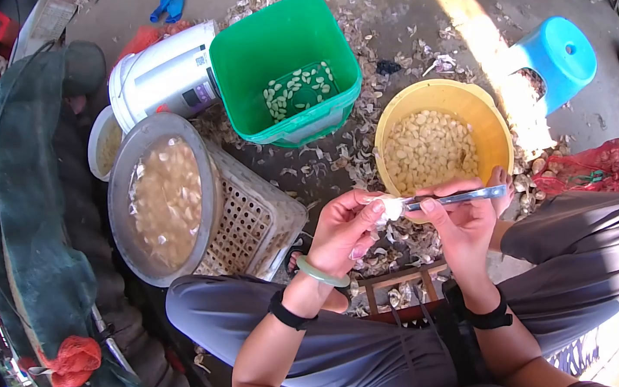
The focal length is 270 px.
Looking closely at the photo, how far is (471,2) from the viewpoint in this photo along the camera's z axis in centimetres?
76.0

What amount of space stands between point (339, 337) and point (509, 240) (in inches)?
14.71

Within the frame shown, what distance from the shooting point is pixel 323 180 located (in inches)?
32.94

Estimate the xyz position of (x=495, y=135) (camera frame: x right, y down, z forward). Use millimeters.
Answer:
(507, -164, 595)

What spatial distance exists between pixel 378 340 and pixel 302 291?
0.231 meters

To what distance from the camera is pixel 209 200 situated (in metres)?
0.464

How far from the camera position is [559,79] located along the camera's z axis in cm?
47.5

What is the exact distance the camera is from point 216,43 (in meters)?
0.510

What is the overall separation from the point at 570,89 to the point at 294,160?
3.071 feet

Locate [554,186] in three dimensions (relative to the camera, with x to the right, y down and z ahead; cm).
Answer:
(73.7, -1.7, 55.9)

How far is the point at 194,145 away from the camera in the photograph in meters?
0.480

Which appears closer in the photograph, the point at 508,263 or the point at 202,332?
the point at 202,332

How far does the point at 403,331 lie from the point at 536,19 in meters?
1.456

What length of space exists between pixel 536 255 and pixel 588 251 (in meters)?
0.126

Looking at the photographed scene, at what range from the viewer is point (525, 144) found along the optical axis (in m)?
0.694

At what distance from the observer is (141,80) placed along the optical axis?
64.5 cm

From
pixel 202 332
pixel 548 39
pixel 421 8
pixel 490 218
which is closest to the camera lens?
pixel 490 218

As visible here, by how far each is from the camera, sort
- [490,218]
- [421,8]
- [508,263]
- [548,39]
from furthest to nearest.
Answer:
[421,8] > [508,263] > [548,39] > [490,218]

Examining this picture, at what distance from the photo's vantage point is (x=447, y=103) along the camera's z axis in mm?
666

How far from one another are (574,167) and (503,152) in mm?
343

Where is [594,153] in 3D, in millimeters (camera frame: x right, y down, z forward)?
(788, -113, 416)

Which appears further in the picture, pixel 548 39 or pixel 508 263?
pixel 508 263
